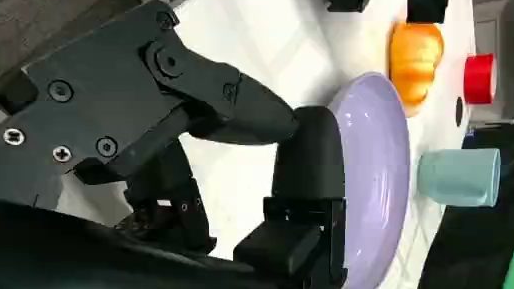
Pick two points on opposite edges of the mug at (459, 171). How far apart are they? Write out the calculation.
Real size ≈ 7.7 cm
Edge pixels: (459, 149), (459, 206)
Apparent size = 206 - 149 = 57 px
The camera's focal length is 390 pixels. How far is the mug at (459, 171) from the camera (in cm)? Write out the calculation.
Distance from the camera = focal length · real size / apparent size = 390 · 7.7 / 57 = 52.7 cm
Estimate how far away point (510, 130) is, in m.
1.067
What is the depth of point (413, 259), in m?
0.564
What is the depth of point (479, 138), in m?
1.089
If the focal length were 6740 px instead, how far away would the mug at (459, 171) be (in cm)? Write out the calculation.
Distance from the camera = focal length · real size / apparent size = 6740 · 7.7 / 57 = 910.5 cm
